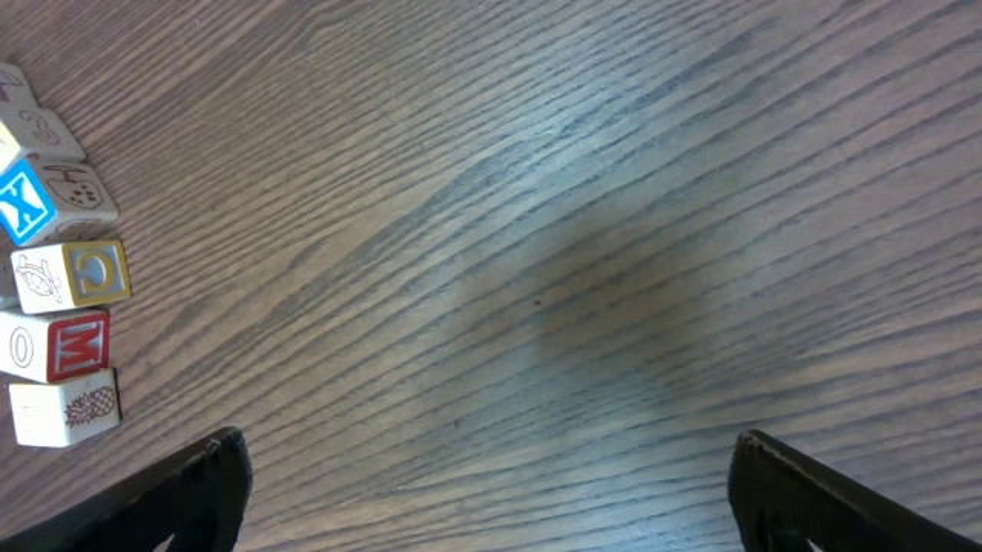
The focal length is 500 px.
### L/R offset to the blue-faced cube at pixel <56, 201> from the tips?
I'd say 7.6 inches to the left.

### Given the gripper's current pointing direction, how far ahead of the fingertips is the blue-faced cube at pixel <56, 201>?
Approx. 5.5 inches.

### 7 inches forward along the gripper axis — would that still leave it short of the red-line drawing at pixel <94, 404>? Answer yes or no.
no

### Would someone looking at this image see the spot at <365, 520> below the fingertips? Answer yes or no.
Yes.

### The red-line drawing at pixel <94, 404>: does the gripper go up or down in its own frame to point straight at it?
The gripper should go down.

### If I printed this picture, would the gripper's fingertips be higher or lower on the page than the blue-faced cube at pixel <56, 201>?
The gripper's fingertips are lower in the picture.

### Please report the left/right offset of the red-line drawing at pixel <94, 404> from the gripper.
Something like 7.8 inches to the left.

